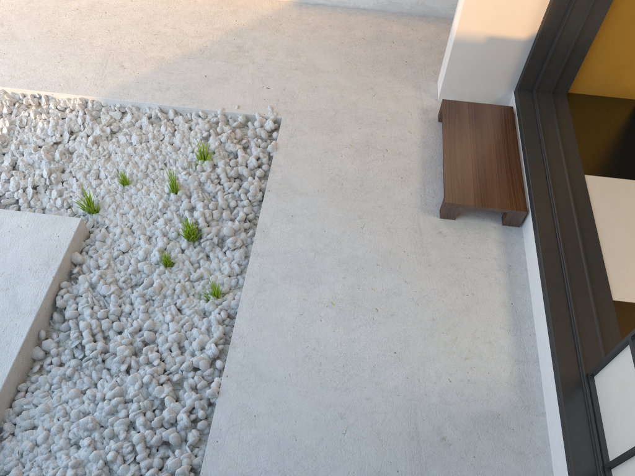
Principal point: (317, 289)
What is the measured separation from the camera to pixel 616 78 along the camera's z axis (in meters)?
2.64

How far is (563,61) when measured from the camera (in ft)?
8.38

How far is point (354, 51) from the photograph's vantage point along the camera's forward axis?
308 centimetres

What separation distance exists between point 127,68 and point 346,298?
182 cm

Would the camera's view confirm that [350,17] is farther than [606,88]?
Yes

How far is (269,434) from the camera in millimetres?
1833

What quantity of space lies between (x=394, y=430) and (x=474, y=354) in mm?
436

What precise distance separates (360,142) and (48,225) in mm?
1443

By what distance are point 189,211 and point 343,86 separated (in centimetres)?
113

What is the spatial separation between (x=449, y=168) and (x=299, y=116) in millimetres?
816

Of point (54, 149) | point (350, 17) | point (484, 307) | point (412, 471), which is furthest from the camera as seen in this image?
point (350, 17)

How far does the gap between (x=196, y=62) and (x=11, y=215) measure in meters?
1.32

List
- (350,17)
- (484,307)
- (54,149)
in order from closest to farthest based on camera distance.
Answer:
(484,307) < (54,149) < (350,17)

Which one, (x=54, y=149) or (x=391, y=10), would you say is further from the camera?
(x=391, y=10)

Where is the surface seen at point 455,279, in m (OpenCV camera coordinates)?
(0.56, -0.04, 2.23)

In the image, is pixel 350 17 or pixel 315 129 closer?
pixel 315 129

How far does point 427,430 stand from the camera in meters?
1.86

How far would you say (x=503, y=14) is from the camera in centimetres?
245

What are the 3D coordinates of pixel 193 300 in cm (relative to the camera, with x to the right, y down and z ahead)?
(-49, 4, 215)

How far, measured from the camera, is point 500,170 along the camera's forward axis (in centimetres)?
245

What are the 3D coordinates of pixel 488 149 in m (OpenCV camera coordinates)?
(0.79, -0.65, 2.52)

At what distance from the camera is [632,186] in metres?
2.38

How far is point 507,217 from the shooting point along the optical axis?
235 centimetres
